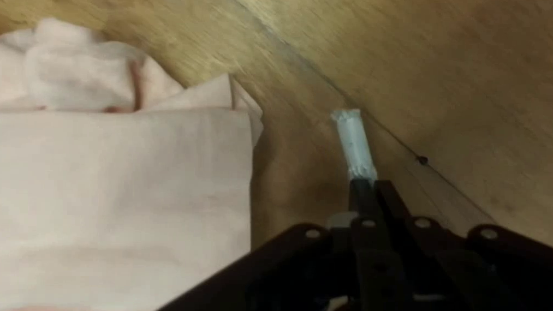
Distance, the surface at <54, 126> to the surface at <447, 274>?
About 14.2 centimetres
How far into the scene is the surface at <79, 178>, counting from the camera?
About 15.6 centimetres
The surface at <62, 155> is how far from the camera?
About 15.4 centimetres
Of the surface at <447, 274> and the surface at <54, 126>, which is a longer way from the camera?
The surface at <54, 126>
How far away does the surface at <87, 265> sit from the point where this was shot?
About 16.4 centimetres
How far away from the viewer does the surface at <342, 181> sit?
About 20.4 centimetres
